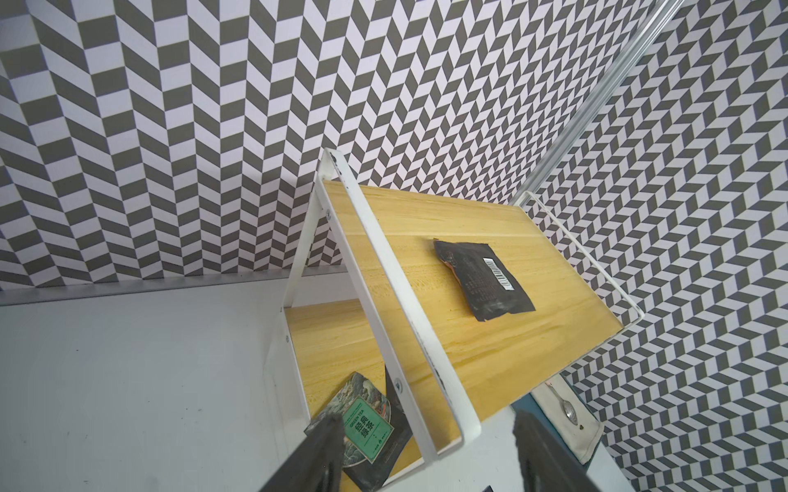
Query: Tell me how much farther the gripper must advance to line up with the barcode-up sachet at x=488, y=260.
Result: 6.7 in
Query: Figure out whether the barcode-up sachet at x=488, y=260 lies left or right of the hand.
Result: Right
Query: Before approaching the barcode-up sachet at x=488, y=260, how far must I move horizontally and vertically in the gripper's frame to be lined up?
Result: Right 3.0 in, then down 1.3 in
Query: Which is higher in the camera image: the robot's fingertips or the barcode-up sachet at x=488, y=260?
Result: The barcode-up sachet at x=488, y=260
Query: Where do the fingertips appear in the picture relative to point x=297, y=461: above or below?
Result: Above
